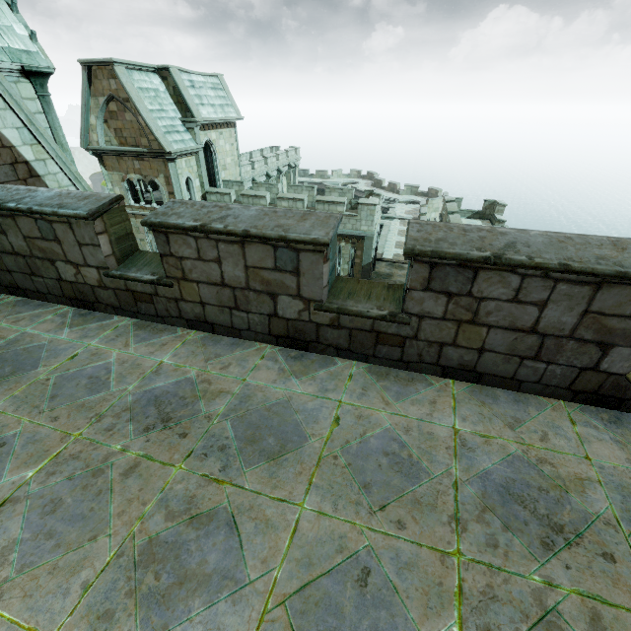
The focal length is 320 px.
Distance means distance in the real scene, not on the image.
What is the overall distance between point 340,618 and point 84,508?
220 cm

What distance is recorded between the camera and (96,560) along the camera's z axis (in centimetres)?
233

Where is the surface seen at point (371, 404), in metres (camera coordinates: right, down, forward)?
(0.63, 1.01, 3.58)

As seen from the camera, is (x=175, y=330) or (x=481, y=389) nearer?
(x=481, y=389)

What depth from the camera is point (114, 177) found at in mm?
22000

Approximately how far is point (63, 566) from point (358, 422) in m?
2.63

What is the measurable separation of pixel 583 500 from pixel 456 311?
195 centimetres

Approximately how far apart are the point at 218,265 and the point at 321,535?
308 cm

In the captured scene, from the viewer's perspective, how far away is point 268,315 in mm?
4191

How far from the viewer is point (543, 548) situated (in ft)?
7.93

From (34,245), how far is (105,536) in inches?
173

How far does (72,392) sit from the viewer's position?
145 inches

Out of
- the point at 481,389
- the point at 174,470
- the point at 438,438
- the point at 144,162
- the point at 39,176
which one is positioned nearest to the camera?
the point at 174,470

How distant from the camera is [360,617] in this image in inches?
82.0

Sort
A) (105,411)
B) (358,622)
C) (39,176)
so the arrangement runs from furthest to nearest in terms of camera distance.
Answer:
(39,176)
(105,411)
(358,622)

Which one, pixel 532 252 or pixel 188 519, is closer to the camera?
pixel 188 519

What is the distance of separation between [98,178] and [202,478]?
9873 centimetres

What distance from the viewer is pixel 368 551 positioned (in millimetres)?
2393

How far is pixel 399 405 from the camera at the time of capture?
3.57 meters

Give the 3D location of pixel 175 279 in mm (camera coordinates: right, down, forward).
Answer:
(-1902, -491, 4301)

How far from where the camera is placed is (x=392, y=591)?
7.22 ft

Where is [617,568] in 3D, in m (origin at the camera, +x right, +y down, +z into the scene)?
(2.22, 1.86, 2.32)
